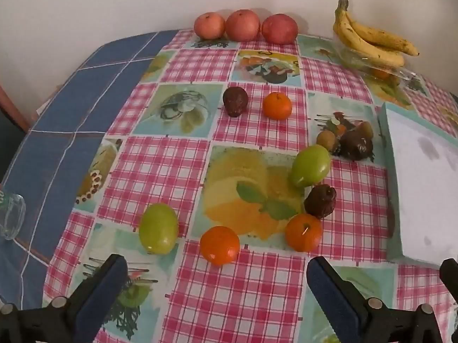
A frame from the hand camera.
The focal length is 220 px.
object width the orange @ (220, 244): 4cm
the green fruit @ (159, 222) width estimate: 4cm
the dark brown fruit @ (235, 98) distance from lens: 26cm
